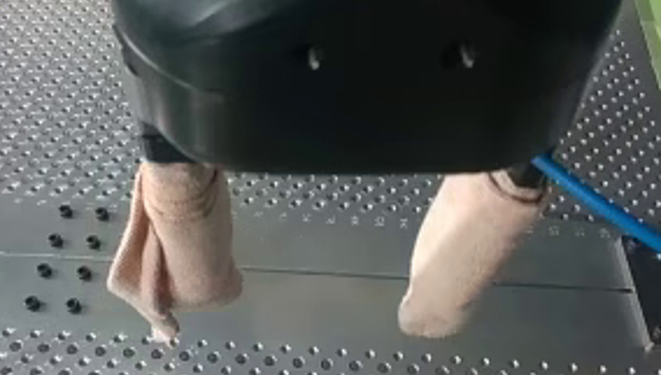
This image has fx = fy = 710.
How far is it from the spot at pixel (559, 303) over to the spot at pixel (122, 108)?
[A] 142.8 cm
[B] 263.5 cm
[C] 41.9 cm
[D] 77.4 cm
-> [C] 41.9 cm
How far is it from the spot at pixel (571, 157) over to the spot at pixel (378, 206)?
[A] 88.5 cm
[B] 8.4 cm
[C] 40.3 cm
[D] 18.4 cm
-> [D] 18.4 cm
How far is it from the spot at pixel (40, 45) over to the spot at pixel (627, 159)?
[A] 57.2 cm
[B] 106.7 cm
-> [A] 57.2 cm
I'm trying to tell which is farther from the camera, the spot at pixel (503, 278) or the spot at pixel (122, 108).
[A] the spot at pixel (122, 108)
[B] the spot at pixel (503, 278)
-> [A] the spot at pixel (122, 108)
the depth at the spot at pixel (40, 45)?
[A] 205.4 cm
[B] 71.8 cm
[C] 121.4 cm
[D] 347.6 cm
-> [B] 71.8 cm
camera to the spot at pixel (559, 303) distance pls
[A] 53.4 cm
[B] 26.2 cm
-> [A] 53.4 cm
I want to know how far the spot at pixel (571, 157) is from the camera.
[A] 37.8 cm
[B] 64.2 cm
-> [B] 64.2 cm
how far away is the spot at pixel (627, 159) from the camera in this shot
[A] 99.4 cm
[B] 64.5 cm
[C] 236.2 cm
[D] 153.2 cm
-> [B] 64.5 cm
